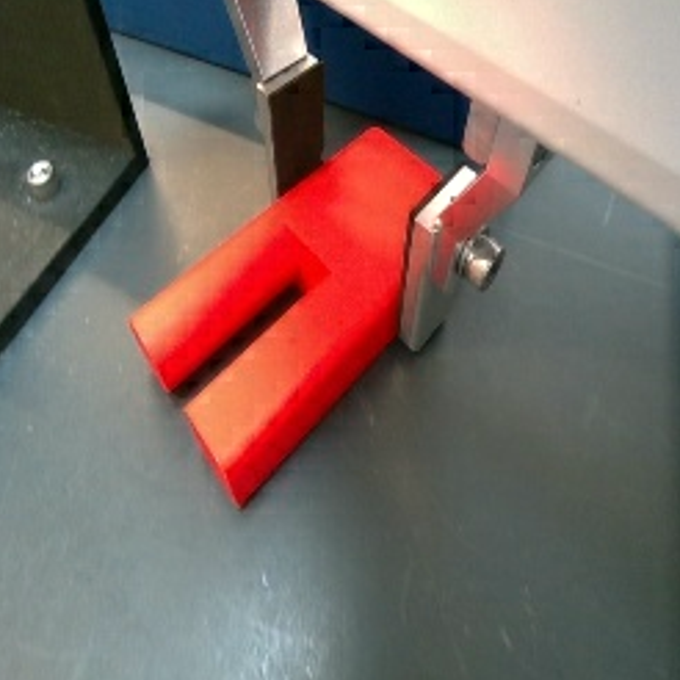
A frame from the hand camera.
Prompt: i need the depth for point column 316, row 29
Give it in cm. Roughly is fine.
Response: 18

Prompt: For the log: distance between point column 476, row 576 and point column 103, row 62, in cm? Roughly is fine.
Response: 17

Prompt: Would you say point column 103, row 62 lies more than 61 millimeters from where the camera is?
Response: yep

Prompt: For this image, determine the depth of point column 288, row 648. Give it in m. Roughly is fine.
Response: 0.10

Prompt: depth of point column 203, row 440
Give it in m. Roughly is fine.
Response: 0.11

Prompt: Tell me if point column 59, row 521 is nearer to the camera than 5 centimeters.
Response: nope

